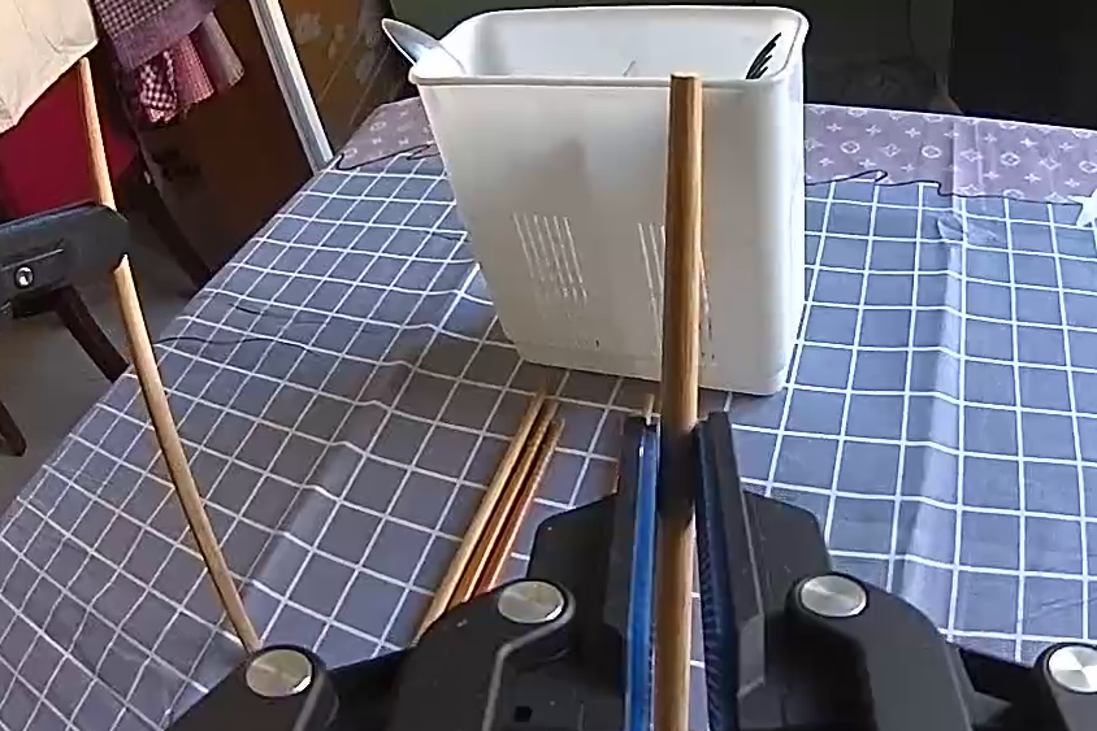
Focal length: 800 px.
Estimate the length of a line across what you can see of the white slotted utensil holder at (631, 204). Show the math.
Physical size ≈ 16.3 cm
Edge pixels: (605, 374), (609, 6)
Size in pixels = √((609 − 605)² + (374 − 6)²) = 368 px
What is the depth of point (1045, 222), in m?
0.416
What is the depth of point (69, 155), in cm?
114.0
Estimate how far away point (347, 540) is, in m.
0.312
